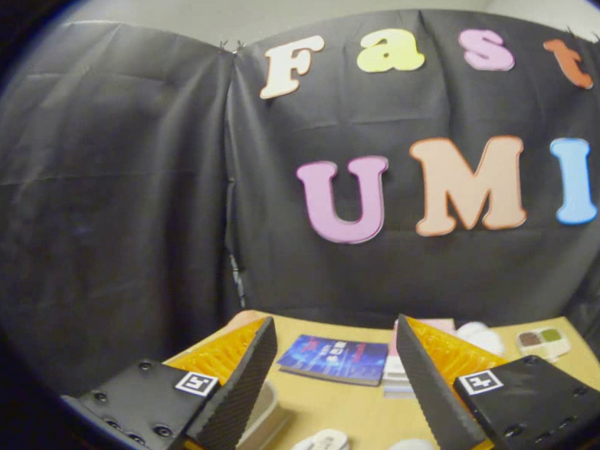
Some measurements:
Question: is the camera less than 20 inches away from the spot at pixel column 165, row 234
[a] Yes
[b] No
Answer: [b] No

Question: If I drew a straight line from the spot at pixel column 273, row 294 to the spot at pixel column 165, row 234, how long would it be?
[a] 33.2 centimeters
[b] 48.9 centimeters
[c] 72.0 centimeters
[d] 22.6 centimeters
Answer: [b] 48.9 centimeters

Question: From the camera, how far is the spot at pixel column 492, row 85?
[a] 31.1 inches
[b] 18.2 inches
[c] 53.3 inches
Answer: [b] 18.2 inches

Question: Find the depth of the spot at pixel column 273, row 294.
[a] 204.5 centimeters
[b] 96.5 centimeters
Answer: [b] 96.5 centimeters

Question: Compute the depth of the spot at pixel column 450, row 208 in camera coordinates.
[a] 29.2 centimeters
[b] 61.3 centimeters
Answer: [b] 61.3 centimeters

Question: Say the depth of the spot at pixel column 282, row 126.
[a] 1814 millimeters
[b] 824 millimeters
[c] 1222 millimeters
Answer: [b] 824 millimeters

